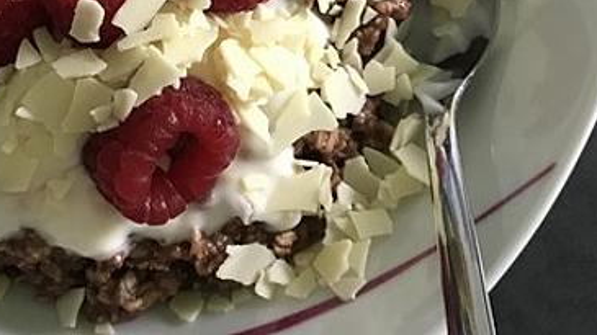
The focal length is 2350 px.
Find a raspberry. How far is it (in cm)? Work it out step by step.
Pixel: (164, 152)
Endpoints: (105, 196), (228, 107)
Size in pixels = √((228 - 105)² + (196 - 107)²) = 152 px
Actual size ≈ 2.1 cm
Depth = focal length × actual size / size in pixels = 2350 × 2.1 / 152 = 32.5 cm
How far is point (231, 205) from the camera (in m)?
0.33
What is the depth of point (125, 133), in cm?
32.3
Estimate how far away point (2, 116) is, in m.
0.33
